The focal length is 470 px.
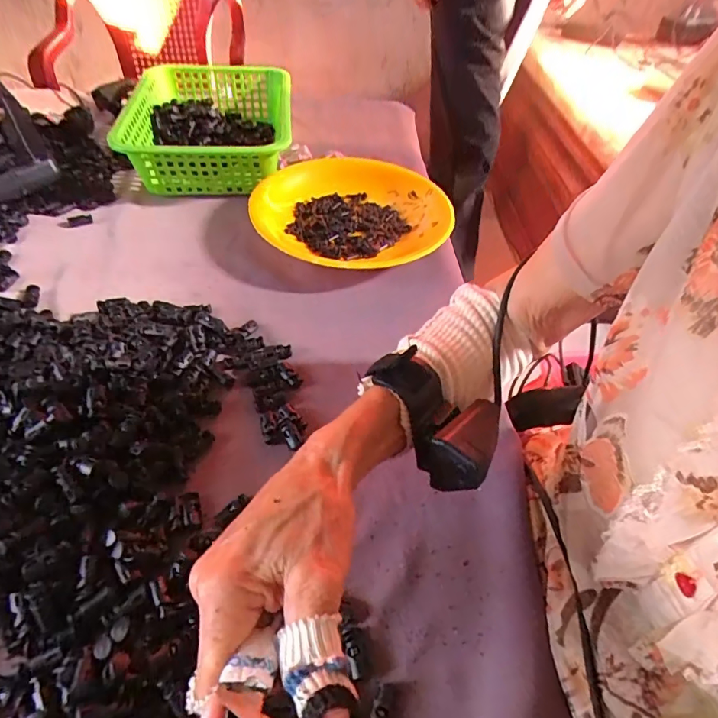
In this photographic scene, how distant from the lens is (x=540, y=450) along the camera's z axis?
395 millimetres

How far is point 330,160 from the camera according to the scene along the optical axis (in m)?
0.652

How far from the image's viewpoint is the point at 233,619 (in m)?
0.186

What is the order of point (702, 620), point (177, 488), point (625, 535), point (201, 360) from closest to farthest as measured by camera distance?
point (702, 620)
point (625, 535)
point (177, 488)
point (201, 360)

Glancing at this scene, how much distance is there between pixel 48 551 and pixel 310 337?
315 millimetres

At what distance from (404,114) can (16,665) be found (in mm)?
921

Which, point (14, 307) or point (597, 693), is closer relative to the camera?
point (597, 693)

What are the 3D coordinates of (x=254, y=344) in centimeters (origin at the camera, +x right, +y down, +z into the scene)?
(-10.2, -1.5, 45.3)

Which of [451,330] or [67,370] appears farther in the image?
[67,370]

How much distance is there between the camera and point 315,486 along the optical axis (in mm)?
220

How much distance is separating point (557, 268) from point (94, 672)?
1.181 feet

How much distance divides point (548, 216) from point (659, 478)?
1323 mm

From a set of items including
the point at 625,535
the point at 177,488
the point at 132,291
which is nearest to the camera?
the point at 625,535

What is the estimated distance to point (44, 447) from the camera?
325mm

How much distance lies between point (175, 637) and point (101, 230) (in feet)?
1.566

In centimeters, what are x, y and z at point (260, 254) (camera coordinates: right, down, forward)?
(-12.0, -12.6, 56.2)

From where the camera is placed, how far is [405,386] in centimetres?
28.1

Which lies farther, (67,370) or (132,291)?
(132,291)

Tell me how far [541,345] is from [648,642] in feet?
0.634

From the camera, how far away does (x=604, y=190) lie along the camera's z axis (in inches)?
9.83

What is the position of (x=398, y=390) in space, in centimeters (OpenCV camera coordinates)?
(2.4, 1.9, 27.9)

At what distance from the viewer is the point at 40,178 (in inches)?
22.84

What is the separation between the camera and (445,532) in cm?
34.7
